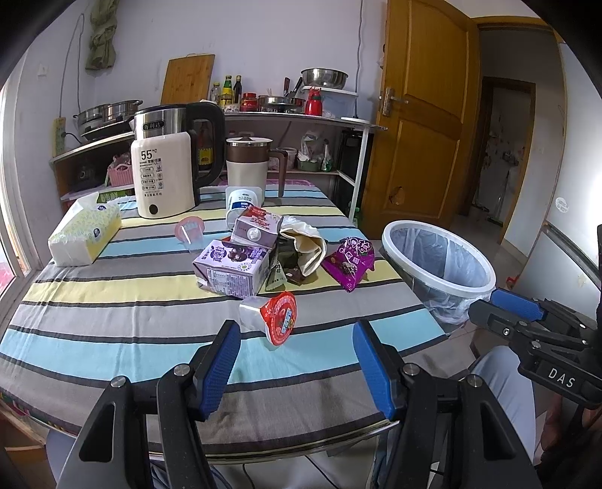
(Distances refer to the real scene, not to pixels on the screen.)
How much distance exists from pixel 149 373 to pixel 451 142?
174.9cm

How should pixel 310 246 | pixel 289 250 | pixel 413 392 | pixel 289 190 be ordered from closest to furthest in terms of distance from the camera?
1. pixel 413 392
2. pixel 310 246
3. pixel 289 250
4. pixel 289 190

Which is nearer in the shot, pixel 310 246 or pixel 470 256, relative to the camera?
pixel 310 246

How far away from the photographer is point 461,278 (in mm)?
411

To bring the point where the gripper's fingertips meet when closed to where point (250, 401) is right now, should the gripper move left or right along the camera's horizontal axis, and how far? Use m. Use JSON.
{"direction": "left", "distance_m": 0.035}

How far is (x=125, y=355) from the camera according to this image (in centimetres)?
15.5

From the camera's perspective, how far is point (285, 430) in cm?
12.9

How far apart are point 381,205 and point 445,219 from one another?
0.617 m

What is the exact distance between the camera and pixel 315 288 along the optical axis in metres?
0.264

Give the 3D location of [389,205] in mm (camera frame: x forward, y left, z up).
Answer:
(1355, -577, 364)

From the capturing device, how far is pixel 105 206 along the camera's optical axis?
1.005 ft

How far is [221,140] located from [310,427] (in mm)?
451

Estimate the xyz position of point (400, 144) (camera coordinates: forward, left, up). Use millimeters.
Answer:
(1134, -603, 694)

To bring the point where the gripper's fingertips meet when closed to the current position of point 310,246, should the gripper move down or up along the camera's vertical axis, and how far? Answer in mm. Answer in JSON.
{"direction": "up", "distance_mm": 53}

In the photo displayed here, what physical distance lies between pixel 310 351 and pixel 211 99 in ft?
4.799

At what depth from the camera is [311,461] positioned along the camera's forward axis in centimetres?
44.3

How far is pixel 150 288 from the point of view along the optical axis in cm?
23.4

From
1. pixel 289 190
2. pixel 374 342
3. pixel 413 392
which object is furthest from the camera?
pixel 289 190

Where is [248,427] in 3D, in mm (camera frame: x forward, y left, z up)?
(129, 34, -114)

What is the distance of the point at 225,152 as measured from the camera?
392 millimetres

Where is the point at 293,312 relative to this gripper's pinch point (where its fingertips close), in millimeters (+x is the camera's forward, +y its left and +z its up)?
(74, 4, -10)

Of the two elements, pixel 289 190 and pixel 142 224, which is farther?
pixel 289 190

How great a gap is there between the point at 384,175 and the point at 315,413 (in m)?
1.364

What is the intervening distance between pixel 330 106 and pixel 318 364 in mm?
1318

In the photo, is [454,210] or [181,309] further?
[454,210]

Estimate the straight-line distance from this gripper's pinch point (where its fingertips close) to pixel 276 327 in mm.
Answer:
55

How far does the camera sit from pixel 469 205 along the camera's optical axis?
94.98 inches
